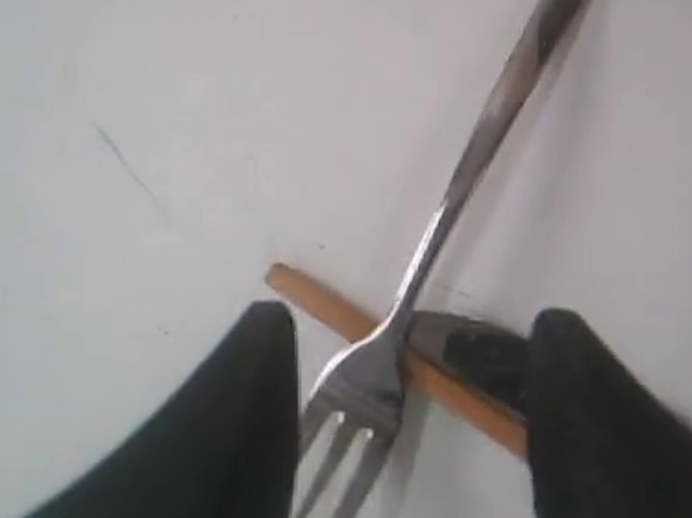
The left-right offset of the chopstick with respect to the end effector is 0.03 m left.
Horizontally, the fork is offset from the gripper to the left.
Projected onto the approach axis, the distance from the fingertips to the fork comes to 0.10 m.
The gripper's remaining advance to be level with the chopstick is 0.13 m.
